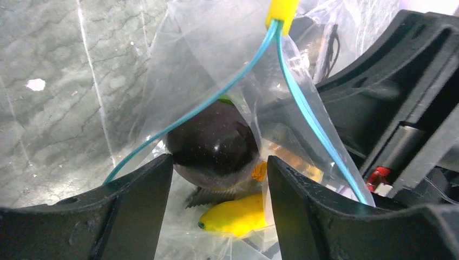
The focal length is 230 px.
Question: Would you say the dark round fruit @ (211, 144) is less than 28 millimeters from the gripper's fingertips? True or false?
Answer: True.

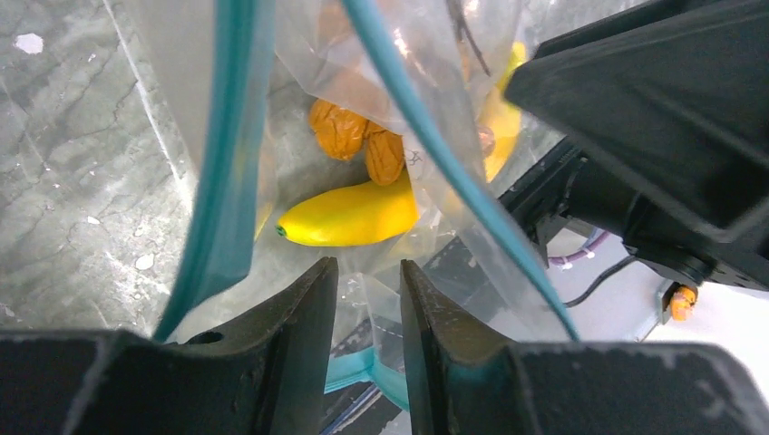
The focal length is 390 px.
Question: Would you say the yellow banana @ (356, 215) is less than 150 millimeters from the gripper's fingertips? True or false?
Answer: True.

